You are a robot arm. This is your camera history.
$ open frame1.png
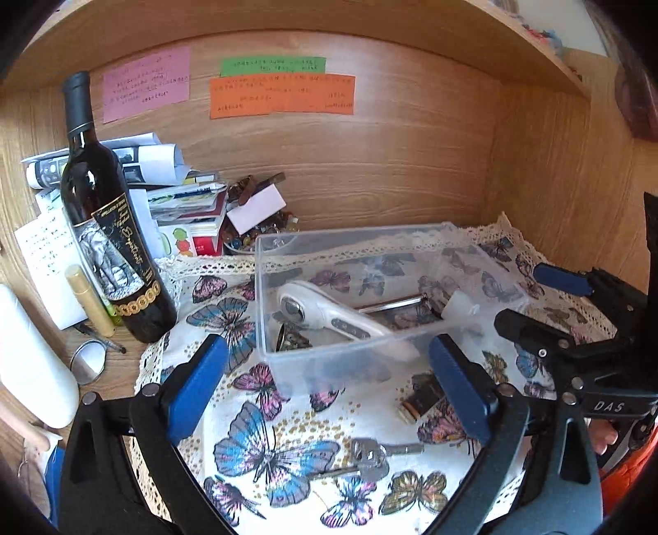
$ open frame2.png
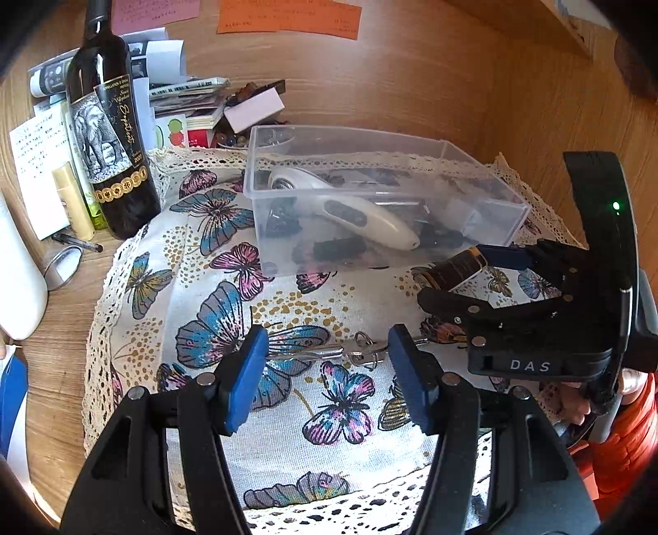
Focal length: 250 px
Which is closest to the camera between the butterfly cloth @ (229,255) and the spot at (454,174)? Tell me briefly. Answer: Should be the butterfly cloth @ (229,255).
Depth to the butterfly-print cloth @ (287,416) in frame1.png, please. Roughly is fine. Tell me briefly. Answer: Maybe 179mm.
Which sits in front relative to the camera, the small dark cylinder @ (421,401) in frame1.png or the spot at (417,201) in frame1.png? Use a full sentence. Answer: The closer one is the small dark cylinder @ (421,401) in frame1.png.
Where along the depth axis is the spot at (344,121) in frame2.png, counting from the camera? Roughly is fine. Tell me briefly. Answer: It's about 371mm away.
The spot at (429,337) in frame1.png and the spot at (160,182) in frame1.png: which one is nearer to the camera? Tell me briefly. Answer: I'd say the spot at (429,337) in frame1.png.
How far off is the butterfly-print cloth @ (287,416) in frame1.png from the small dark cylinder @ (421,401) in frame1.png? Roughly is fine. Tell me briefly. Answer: roughly 113mm
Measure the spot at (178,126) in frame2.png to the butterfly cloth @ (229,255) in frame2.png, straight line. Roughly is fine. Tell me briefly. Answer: Best guess: 169mm.
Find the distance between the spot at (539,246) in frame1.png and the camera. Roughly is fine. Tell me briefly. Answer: 342mm from the camera.
